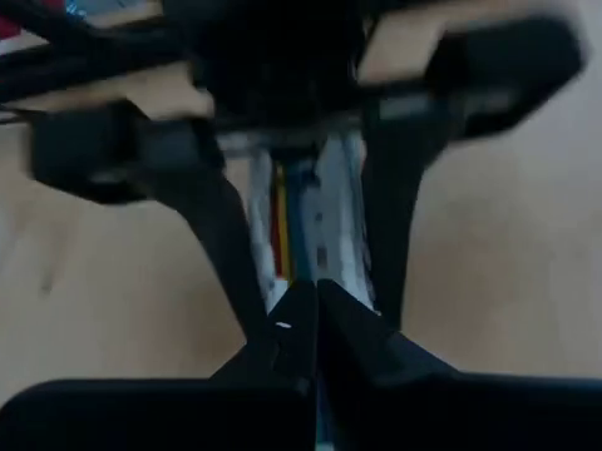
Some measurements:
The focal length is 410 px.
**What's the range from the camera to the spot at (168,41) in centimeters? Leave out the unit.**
35.0

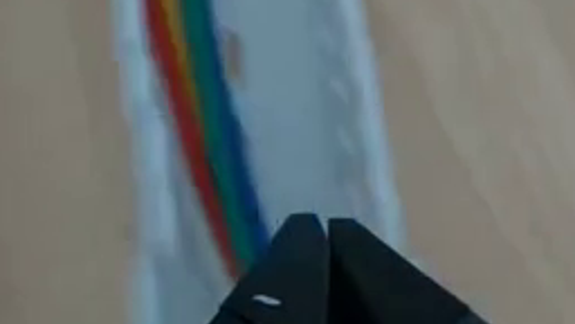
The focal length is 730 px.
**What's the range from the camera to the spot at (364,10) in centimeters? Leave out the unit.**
20.9

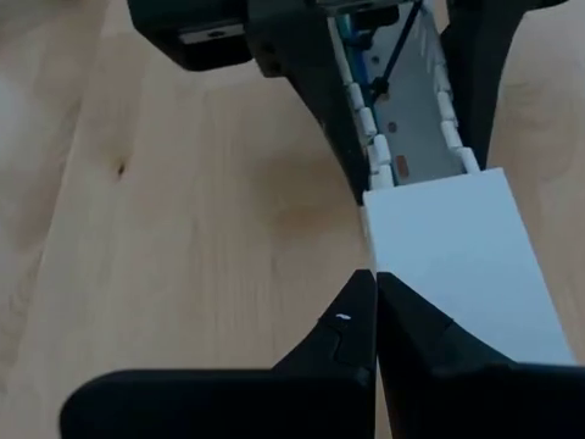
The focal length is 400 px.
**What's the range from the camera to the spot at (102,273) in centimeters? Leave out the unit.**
21.2

